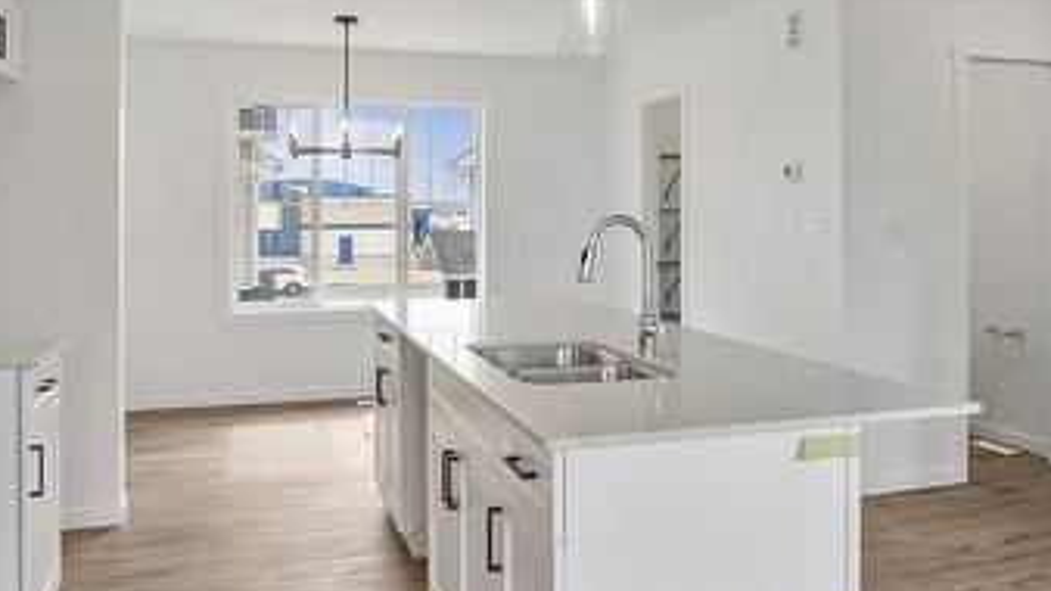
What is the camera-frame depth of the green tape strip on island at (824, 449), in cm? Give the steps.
Edge pixels: (796, 449), (859, 445)
Real size across the line of sight ≈ 12.3 cm
Size in pixels = sqrt((859 - 796)^2 + (449 - 445)^2) = 63 px
Focal length ≈ 960 px
Depth = focal length * real size / size in pixels = 960 * 12.3 / 63 = 187.4 cm
